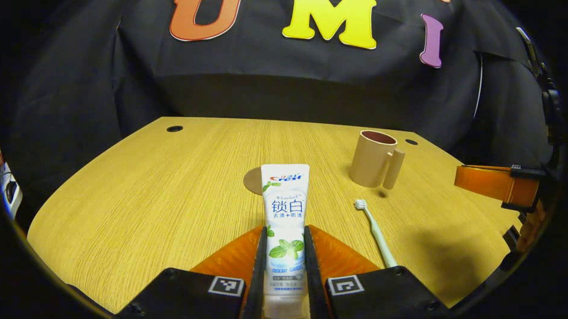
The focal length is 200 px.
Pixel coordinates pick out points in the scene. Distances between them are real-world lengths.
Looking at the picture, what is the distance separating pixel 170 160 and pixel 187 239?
0.226 metres

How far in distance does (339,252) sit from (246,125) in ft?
1.738

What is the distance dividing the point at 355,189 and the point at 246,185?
0.189 m

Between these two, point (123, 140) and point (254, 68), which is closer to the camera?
point (123, 140)

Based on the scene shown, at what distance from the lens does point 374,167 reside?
0.301 metres

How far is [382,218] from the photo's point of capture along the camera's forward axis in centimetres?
24.7

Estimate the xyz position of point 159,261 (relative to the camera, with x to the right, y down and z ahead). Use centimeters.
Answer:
(-13.8, 13.2, 14.9)

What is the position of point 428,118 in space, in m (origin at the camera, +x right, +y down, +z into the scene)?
(0.636, -0.197, 0.650)

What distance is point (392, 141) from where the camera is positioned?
29.9 cm

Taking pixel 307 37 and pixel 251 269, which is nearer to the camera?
pixel 251 269

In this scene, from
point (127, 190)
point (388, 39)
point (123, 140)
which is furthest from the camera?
point (388, 39)

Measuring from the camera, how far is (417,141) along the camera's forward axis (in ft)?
1.992

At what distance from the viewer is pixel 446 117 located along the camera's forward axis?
0.639 metres

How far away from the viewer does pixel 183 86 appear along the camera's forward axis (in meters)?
0.546

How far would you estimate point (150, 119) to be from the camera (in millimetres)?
593

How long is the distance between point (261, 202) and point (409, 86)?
72.4 cm

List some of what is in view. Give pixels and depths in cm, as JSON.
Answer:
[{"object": "toothpaste", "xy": [284, 219], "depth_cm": 13.3}]

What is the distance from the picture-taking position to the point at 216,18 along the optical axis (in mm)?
443
